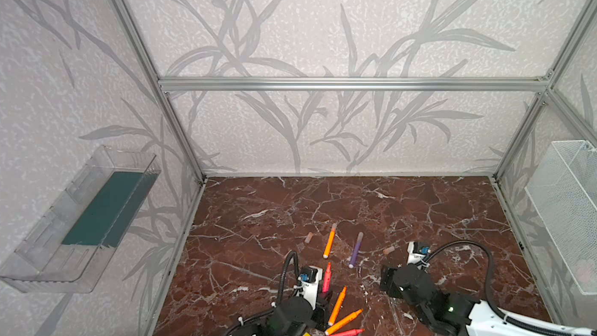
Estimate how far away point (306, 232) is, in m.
1.061
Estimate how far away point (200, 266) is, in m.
0.989
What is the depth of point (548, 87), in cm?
96.2
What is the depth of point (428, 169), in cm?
127.1
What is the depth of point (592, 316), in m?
0.836
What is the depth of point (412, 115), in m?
1.087
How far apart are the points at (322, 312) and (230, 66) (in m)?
0.753
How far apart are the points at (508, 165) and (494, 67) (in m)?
0.410
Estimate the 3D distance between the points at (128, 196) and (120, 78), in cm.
36.8
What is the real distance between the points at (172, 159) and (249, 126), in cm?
29.0
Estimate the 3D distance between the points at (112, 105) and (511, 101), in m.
1.183
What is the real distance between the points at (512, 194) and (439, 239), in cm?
40.1
